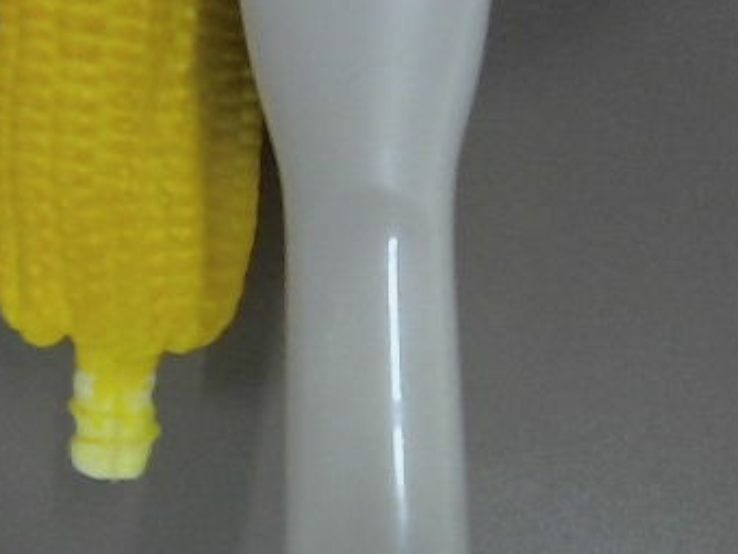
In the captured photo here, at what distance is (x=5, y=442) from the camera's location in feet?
0.750

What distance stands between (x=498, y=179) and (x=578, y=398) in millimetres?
52

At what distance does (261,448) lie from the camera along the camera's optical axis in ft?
0.748

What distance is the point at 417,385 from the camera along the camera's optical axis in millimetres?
134

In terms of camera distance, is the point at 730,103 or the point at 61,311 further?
the point at 730,103

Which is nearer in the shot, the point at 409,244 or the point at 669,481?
the point at 409,244

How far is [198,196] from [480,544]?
0.369 feet

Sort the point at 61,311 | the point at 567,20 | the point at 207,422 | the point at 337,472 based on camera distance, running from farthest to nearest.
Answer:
1. the point at 207,422
2. the point at 567,20
3. the point at 61,311
4. the point at 337,472

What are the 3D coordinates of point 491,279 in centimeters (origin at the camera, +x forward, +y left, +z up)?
(21.7, -2.6, 0.0)

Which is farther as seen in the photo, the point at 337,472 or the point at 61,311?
the point at 61,311

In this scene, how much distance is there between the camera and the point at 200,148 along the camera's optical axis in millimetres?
167

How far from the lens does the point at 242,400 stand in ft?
0.738

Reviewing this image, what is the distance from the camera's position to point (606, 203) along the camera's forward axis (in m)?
0.213

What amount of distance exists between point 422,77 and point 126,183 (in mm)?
55

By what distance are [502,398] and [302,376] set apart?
9.7cm

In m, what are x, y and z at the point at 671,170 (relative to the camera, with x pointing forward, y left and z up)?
(0.211, -0.062, 0.022)

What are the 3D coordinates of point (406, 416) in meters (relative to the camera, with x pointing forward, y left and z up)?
(0.133, -0.005, -0.018)

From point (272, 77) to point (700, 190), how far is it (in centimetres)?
10.8

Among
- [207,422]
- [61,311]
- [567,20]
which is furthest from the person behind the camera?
[207,422]

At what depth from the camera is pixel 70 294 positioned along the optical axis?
175mm

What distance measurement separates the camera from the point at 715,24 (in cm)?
20.4

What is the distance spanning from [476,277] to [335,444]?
92mm

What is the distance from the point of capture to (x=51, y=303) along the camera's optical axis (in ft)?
0.580
